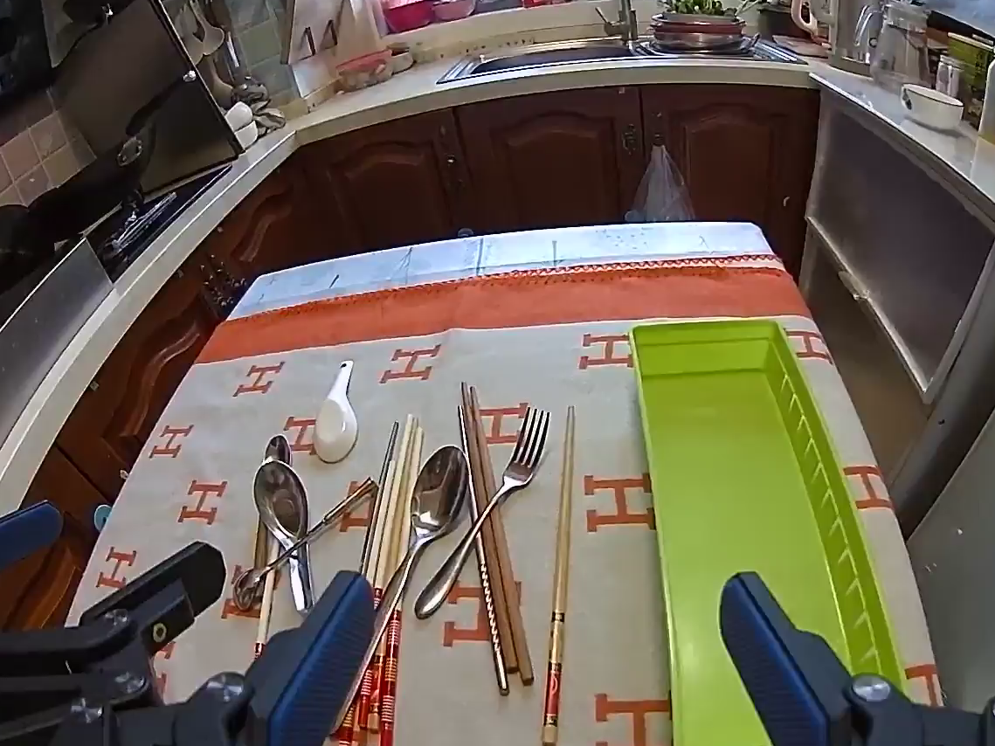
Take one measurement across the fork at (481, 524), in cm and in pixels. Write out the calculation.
Physical span ≈ 15.8 cm
Endpoints: (428, 616), (548, 413)
Apparent span = √((548 − 428)² + (616 − 413)²) = 236 px
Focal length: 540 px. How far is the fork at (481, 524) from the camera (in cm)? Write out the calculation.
Depth = focal length × physical span ÷ apparent span = 540 × 15.8 ÷ 236 = 36.2 cm
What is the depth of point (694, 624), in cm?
28.1
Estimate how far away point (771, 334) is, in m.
0.383
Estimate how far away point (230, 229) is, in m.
0.749
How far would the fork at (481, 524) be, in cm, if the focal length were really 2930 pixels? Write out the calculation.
Depth = focal length × physical span ÷ apparent span = 2930 × 15.8 ÷ 236 = 196.2 cm
